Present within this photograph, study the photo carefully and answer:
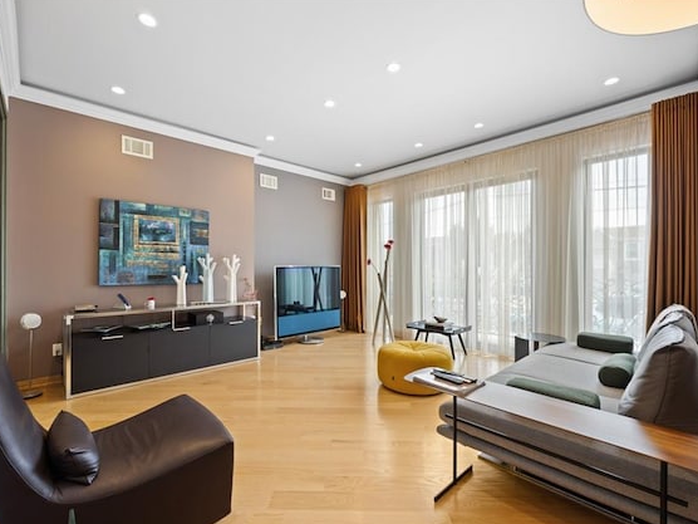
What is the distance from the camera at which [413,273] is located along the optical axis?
17.5 ft

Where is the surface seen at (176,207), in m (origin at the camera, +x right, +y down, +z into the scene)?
(-2.05, -0.64, 3.96)

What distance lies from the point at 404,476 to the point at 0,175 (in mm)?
3952

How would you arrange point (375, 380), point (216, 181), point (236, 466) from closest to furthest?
1. point (236, 466)
2. point (375, 380)
3. point (216, 181)

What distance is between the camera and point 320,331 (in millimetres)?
5316

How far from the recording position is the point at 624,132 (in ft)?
11.2

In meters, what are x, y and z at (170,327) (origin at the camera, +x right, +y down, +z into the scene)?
(-1.93, 0.70, 3.59)

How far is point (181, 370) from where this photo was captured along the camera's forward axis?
362 centimetres

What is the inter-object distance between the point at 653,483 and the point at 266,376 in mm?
3137

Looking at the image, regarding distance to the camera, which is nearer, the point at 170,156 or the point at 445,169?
the point at 170,156

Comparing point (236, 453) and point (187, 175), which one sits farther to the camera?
point (187, 175)

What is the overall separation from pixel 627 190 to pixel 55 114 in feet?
18.5

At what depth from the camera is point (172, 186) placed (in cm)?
398

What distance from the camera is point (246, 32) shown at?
2.36 m

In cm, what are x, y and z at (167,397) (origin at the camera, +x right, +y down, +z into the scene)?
(-166, 124, 305)

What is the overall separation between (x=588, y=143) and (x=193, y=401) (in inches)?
172

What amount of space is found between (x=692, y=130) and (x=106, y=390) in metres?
5.71

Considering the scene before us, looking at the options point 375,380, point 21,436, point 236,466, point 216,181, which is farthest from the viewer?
point 216,181

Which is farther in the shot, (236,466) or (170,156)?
(170,156)

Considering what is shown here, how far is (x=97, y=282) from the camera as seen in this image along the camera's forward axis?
3441 mm

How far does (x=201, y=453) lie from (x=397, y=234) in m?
4.55

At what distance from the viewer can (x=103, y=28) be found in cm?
231

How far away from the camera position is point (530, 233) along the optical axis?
4.05 metres
